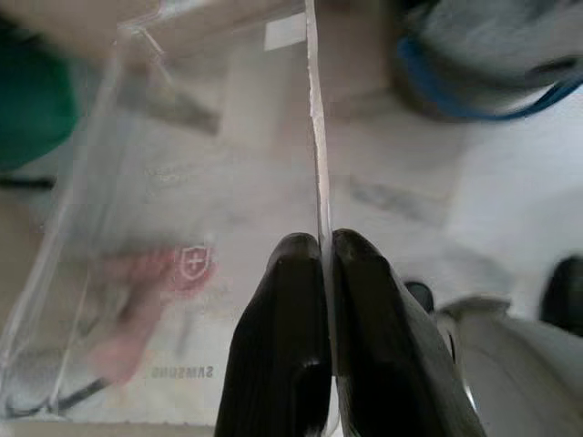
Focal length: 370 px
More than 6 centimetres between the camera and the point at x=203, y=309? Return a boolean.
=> true
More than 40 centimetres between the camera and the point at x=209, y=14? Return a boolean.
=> false
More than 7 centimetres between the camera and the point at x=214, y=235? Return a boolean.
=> true
